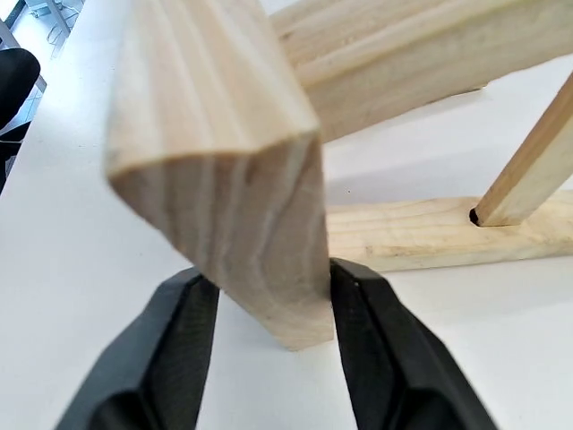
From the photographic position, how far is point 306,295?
8.4 cm

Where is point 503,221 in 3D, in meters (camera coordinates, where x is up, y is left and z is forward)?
(0.006, -0.115, 0.142)

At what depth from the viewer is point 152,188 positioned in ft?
0.149

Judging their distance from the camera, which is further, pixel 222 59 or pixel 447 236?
pixel 447 236

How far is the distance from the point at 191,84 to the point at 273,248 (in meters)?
0.035

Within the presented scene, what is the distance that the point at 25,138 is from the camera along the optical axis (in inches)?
9.95

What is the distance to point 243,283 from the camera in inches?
2.76

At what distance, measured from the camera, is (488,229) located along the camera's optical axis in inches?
5.68

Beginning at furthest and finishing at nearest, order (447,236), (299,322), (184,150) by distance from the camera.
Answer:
1. (447,236)
2. (299,322)
3. (184,150)

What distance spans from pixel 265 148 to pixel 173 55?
2.7 centimetres

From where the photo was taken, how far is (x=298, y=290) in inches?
3.16

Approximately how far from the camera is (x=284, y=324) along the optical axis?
0.336 ft

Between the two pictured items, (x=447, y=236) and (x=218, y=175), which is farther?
(x=447, y=236)

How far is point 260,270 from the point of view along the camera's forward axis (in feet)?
0.218

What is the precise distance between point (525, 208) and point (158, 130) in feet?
0.542

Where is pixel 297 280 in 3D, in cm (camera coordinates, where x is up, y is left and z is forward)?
(-1.3, -0.4, 7.5)

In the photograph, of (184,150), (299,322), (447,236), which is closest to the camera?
(184,150)

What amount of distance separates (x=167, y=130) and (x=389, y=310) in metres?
0.059

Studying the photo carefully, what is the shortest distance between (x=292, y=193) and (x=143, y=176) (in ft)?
0.083

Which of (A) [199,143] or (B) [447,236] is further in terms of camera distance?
(B) [447,236]

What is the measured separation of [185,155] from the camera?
0.136 feet

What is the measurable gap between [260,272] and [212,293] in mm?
24

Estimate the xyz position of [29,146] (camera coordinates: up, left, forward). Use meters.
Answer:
(0.079, 0.233, 0.246)
